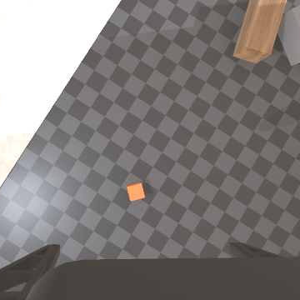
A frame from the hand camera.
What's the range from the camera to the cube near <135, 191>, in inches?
15.0

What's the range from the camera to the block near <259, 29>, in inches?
15.9

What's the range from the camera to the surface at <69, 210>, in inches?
15.2

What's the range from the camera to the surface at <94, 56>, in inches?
15.7

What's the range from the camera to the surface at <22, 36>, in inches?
49.1

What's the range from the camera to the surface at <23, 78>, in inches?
48.9

